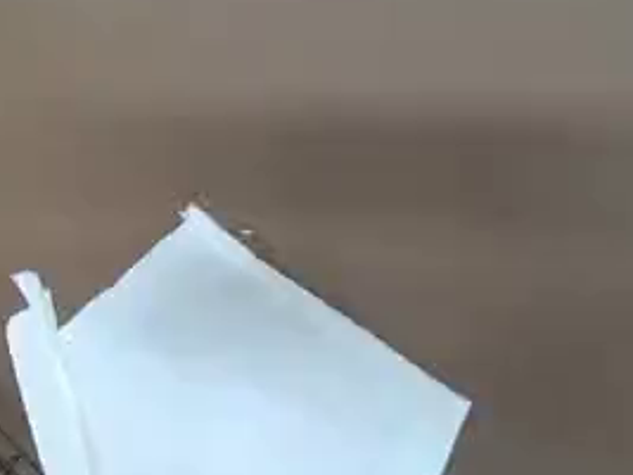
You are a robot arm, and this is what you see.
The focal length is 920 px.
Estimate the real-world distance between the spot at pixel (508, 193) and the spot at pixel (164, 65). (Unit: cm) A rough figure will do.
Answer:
11 cm
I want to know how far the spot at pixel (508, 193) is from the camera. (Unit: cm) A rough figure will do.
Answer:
29 cm
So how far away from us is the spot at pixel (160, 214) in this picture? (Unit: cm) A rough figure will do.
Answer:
31 cm
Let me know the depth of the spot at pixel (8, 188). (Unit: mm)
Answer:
311 mm
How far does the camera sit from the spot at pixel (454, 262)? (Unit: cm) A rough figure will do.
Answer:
30 cm
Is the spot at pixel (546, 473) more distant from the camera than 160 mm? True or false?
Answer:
True
